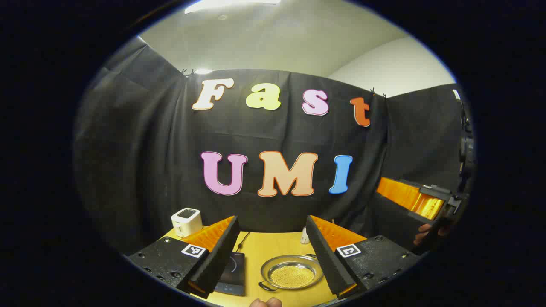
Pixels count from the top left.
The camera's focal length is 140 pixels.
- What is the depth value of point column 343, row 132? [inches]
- 30.4 in
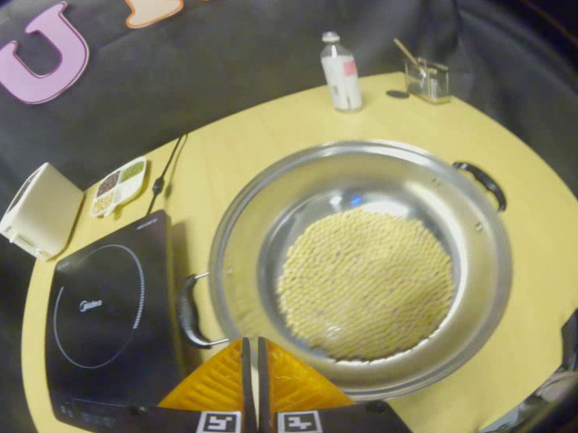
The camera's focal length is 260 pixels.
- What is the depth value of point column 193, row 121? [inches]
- 21.5 in
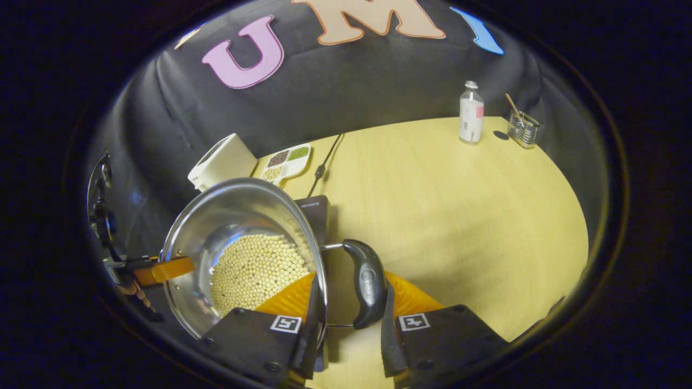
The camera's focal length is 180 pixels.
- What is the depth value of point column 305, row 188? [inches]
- 16.1 in
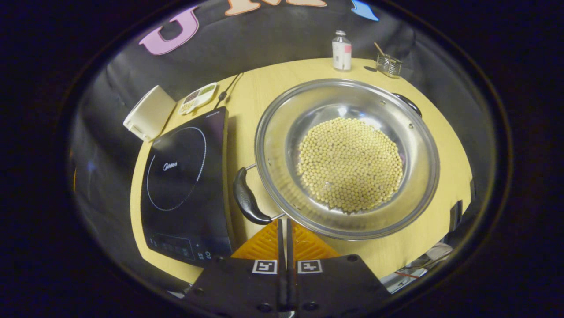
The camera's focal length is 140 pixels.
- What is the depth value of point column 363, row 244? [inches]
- 6.4 in
